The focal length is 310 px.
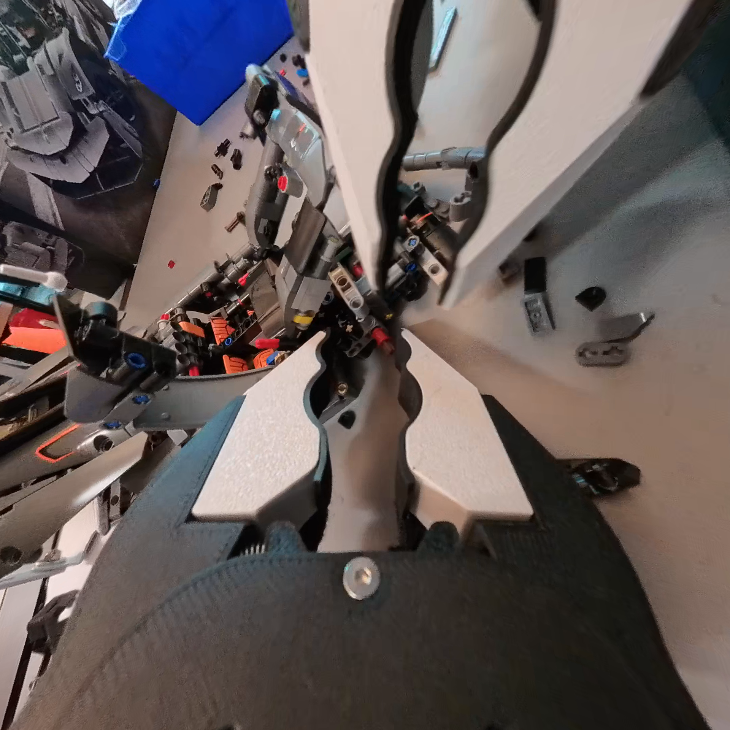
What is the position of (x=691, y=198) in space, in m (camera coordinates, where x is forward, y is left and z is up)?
(0.113, -0.121, 0.062)

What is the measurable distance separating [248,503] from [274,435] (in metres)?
0.019

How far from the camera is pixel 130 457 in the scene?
147 mm

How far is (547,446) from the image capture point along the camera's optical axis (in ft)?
0.379

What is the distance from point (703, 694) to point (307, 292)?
16.9 centimetres

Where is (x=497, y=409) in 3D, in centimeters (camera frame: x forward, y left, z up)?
(8.8, -3.8, -1.3)

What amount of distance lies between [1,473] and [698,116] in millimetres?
332

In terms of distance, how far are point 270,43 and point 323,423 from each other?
445mm

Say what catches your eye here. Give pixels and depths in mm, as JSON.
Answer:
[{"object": "table", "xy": [632, 414], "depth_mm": 105}, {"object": "blue bin", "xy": [197, 47], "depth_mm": 344}, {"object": "red pin", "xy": [381, 337], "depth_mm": 147}, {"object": "dark set box", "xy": [59, 118], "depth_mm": 359}]

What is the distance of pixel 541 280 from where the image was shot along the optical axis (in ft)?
0.426

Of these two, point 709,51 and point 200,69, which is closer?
point 709,51

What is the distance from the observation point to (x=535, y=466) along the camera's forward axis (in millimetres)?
72

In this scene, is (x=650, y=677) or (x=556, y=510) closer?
(x=650, y=677)

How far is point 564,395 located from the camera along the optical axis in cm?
11.7

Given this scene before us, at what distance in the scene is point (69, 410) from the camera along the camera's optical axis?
0.302 ft

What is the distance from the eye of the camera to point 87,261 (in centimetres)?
37.3

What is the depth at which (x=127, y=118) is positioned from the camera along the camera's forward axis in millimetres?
430
